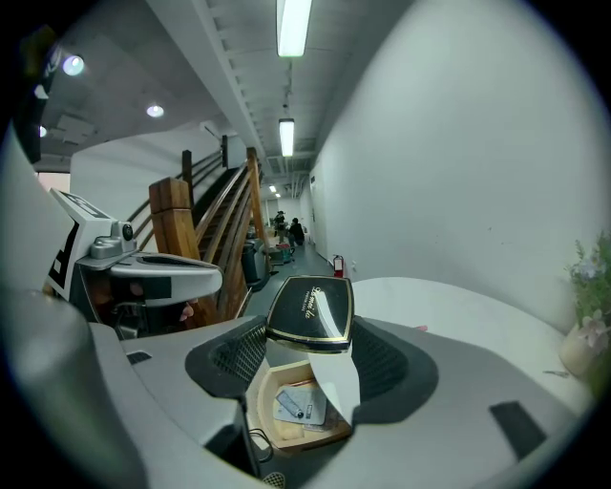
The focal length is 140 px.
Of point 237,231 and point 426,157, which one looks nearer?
point 426,157

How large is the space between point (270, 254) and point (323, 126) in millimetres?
2761

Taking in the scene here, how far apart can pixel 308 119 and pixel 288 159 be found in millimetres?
1363

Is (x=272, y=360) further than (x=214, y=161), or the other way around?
(x=214, y=161)

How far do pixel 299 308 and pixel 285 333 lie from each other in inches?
0.83

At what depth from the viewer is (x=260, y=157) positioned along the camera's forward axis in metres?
2.890

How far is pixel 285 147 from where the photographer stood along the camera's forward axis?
231.2 centimetres

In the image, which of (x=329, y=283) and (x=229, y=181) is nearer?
(x=329, y=283)

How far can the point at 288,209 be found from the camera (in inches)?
190.03

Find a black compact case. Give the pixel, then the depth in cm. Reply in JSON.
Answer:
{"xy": [310, 310], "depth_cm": 10.2}

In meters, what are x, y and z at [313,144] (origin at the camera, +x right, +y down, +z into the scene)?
(0.070, -2.369, 2.864)

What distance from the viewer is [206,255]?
36.24 inches

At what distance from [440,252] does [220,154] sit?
5.486 meters

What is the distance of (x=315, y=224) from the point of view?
3.701m

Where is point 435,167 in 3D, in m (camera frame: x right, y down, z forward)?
(0.572, -0.372, 0.483)

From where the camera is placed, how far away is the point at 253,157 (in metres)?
2.357

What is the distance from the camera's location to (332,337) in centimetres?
8.7

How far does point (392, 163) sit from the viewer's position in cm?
77.1
